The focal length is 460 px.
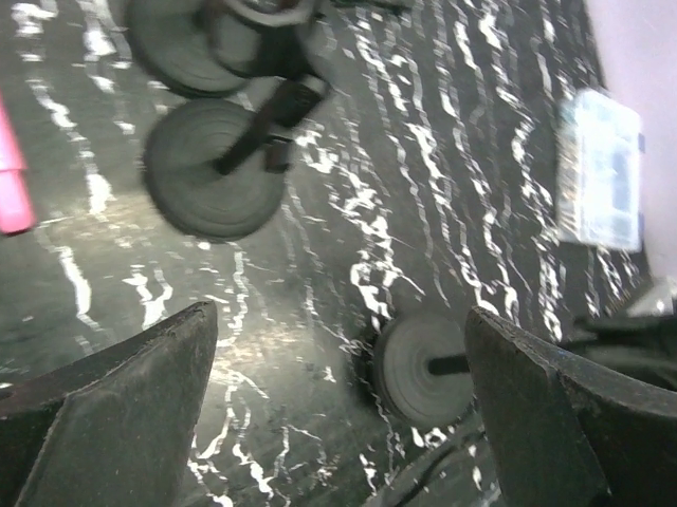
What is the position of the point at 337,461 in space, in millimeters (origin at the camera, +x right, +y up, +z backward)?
(0, -193, -422)

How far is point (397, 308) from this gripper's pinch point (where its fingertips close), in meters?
0.323

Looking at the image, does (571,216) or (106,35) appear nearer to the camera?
(106,35)

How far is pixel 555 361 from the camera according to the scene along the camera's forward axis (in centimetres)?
9.4

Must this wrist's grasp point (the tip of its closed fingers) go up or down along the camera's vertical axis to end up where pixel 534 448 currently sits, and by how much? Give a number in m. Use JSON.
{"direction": "down", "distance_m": 0.022}

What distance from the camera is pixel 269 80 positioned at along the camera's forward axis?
406 mm

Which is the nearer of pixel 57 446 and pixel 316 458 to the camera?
pixel 57 446

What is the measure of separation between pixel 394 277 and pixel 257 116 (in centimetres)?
25.0

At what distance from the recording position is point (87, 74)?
33.2cm

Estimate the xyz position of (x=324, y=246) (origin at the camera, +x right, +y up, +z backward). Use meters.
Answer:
(-0.013, 0.006, -0.425)

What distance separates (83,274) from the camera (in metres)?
0.325

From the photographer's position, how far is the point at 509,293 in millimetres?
555

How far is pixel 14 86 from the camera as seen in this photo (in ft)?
1.016

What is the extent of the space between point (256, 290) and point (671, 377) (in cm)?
29.4

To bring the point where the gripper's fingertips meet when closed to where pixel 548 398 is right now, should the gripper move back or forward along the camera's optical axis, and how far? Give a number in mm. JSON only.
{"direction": "back", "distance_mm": 62}

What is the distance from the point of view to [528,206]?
58.1cm

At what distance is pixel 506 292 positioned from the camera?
0.552 m

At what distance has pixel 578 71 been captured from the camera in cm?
65.4

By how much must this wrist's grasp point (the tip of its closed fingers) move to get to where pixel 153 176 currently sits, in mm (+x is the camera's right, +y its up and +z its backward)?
(-136, 76, -190)

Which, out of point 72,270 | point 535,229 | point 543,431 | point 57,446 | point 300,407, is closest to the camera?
point 57,446

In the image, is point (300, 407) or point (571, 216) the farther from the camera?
point (571, 216)

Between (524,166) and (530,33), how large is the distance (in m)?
0.183

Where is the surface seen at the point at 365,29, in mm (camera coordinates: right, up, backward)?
(28, 227, -462)

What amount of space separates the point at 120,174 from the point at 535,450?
334mm

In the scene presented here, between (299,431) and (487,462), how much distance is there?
0.254 metres

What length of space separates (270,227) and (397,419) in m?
0.231

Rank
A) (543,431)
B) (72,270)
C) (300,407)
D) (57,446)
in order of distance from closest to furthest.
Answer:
(57,446) → (543,431) → (72,270) → (300,407)
